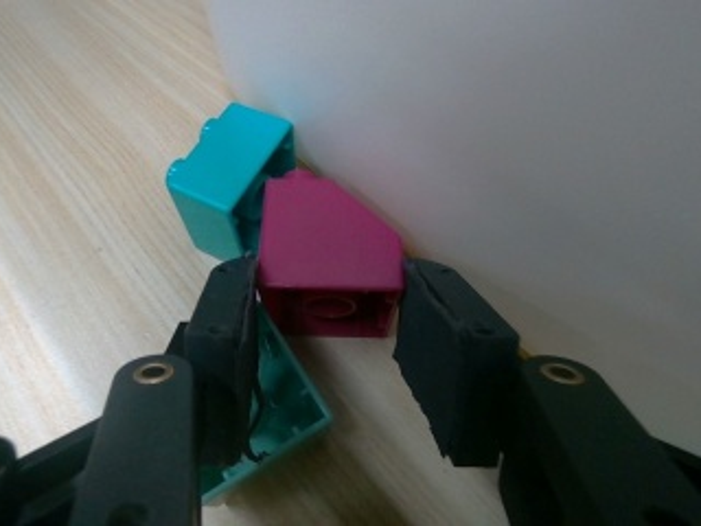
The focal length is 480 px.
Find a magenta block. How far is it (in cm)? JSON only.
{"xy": [329, 279], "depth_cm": 9.5}
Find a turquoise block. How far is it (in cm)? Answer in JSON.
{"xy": [242, 154], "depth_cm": 11.1}
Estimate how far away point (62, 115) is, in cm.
17.5
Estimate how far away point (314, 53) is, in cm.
10.3
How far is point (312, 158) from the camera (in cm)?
12.2
